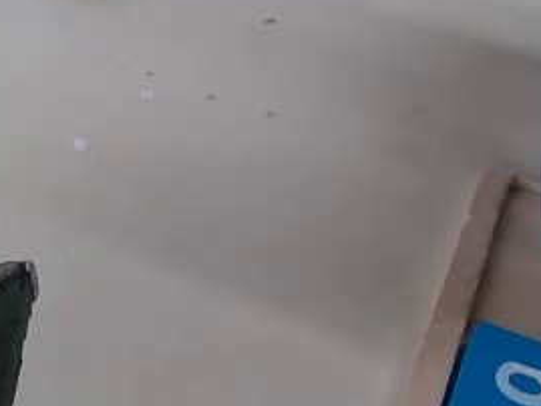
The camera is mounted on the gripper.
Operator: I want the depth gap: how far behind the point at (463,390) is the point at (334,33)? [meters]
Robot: 0.13 m
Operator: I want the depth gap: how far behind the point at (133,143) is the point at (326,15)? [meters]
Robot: 0.08 m
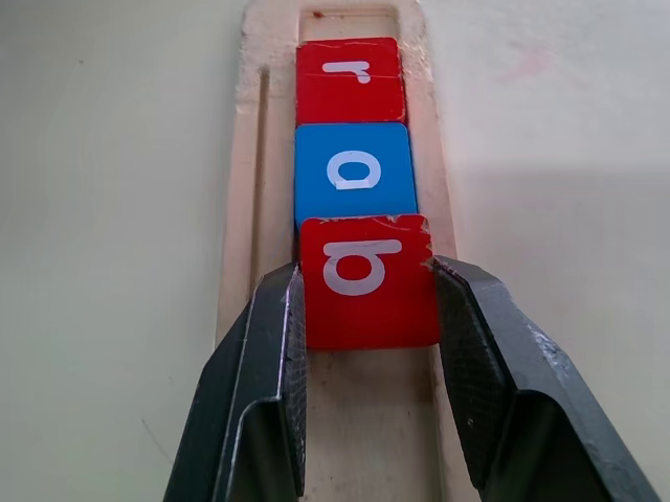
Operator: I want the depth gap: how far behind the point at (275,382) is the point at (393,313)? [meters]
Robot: 0.03 m
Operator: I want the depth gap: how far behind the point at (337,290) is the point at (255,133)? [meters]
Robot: 0.03 m
